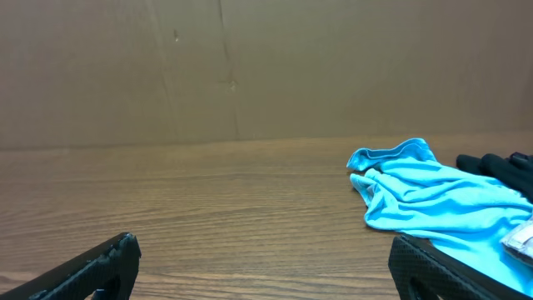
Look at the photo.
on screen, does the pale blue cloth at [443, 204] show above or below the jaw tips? Above.
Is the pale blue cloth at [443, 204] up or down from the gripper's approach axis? Down.
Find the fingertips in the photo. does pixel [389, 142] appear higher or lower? Higher.
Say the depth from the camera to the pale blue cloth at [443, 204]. 13.7 inches.
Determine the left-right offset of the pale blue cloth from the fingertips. 9.1 inches right.
